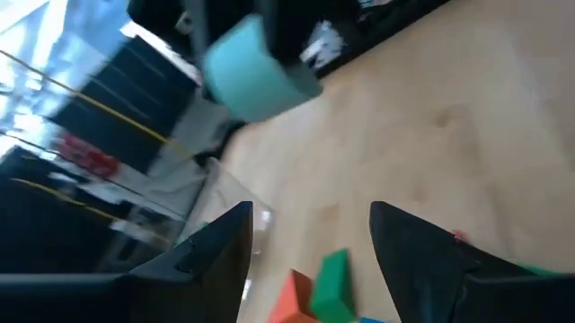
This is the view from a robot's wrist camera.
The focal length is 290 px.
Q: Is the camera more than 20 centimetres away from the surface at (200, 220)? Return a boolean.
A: true
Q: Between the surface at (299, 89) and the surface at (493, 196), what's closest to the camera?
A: surface at (299, 89)
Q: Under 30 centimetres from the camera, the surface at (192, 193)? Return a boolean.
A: false
